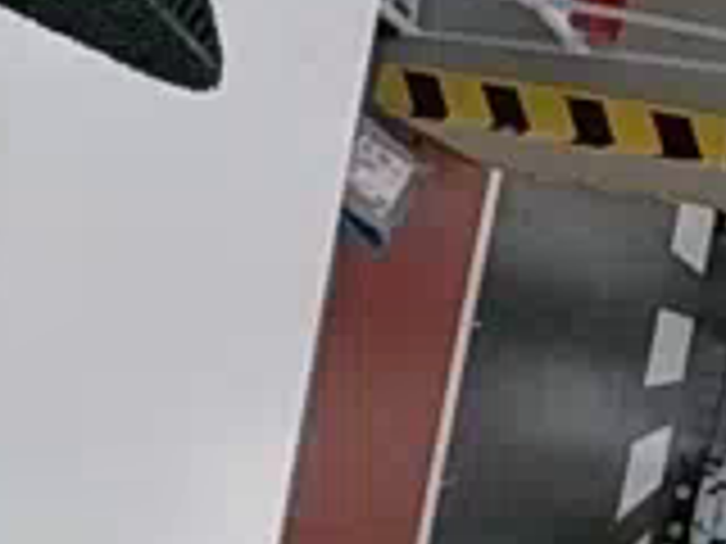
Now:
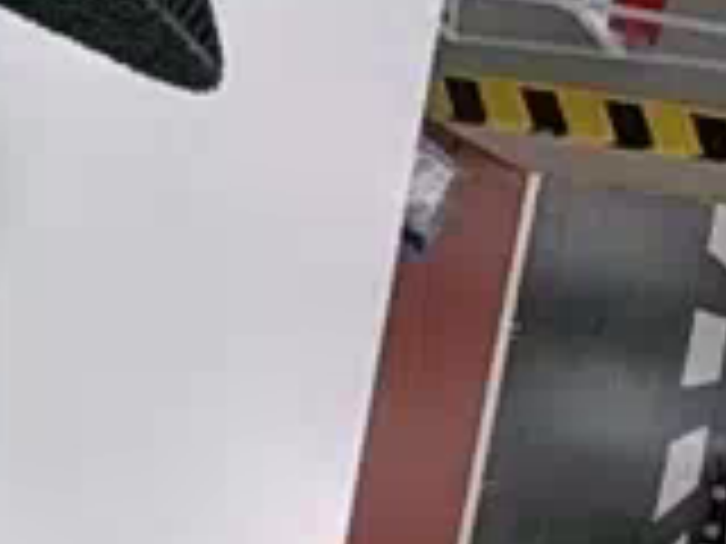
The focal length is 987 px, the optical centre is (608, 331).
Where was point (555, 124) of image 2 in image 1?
[517, 120]
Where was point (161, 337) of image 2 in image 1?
[82, 322]
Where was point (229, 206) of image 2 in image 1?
[155, 189]
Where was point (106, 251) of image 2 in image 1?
[22, 232]
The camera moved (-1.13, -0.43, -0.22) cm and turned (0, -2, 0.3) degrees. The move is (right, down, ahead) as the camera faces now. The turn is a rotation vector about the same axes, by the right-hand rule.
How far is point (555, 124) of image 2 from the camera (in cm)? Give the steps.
Same point in image 1: (517, 120)
Lens distortion: small
Corrected for the turn = (517, 120) rotated by (0, 2, -0.3) degrees = (551, 121)
Disparity in x = 551 - 555 = -4 px, too small to triangulate
Depth by eye ≈ 211.6 cm
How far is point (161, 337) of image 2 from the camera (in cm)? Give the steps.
Same point in image 1: (82, 322)
Lens distortion: small
Corrected for the turn = (82, 322) rotated by (0, 2, -0.3) degrees = (125, 325)
Disparity in x = 125 - 161 = -36 px
Pixels from centre = 125 - 608 = -483 px
Depth = (focal length * move right - pixels from centre * move ahead) / disparity = (987 * (-1.13) - (-483) * (-0.22)) / (-36) = (-1115.31 - 106.26) / (-36) = -1221.57 / (-36) = 33.9 cm
